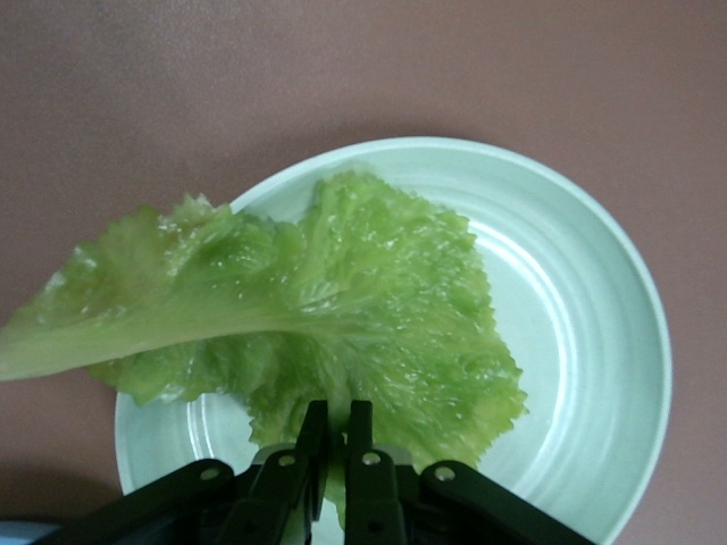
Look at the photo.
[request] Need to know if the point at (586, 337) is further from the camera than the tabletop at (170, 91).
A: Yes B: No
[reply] A
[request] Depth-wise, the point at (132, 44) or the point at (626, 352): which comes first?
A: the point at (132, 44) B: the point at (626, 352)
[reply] A
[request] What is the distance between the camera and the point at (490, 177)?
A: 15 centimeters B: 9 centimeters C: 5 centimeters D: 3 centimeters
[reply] A
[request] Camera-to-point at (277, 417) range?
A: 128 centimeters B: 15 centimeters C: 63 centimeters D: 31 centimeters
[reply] B
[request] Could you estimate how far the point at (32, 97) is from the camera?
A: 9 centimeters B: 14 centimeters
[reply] B
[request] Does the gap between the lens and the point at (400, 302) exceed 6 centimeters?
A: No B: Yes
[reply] B
